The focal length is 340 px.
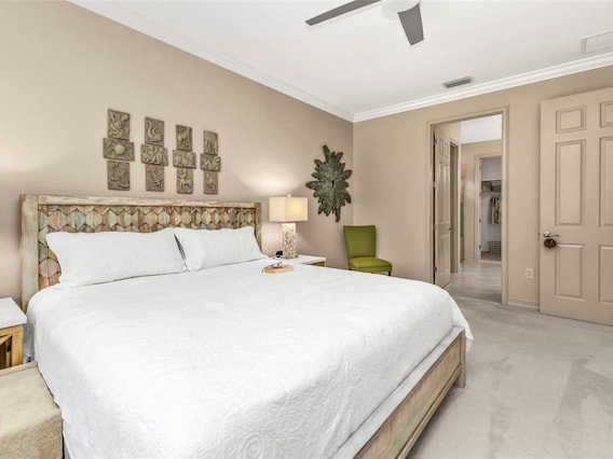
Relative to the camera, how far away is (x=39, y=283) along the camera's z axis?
7.09 ft

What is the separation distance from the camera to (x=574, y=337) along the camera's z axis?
10.1 feet

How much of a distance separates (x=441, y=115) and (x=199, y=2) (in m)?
3.34

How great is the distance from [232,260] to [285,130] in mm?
1998

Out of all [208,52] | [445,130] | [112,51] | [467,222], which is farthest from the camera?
[467,222]

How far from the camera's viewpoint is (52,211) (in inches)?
88.5

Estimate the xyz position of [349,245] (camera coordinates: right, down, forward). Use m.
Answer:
(0.63, 0.23, 4.97)

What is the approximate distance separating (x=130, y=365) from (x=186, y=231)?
1.85 metres

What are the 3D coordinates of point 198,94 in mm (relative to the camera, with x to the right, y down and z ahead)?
(-1034, -1288, 3176)

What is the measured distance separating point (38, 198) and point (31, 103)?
65cm

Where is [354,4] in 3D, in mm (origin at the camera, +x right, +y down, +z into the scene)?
(296, -1395, 2084)

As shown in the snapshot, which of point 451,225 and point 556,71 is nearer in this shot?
point 556,71

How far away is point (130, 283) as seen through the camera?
210 cm

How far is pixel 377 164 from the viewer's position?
5187 mm

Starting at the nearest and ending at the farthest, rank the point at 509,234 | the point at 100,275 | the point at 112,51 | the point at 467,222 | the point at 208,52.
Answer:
1. the point at 100,275
2. the point at 112,51
3. the point at 208,52
4. the point at 509,234
5. the point at 467,222

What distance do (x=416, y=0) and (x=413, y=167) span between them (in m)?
3.02

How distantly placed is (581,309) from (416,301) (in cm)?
296

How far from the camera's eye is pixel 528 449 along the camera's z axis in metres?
1.65

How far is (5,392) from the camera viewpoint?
4.55ft

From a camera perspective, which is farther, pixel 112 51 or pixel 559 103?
pixel 559 103

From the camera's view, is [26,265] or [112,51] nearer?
[26,265]

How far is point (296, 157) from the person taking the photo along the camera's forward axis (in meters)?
4.34

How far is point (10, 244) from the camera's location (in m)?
2.14
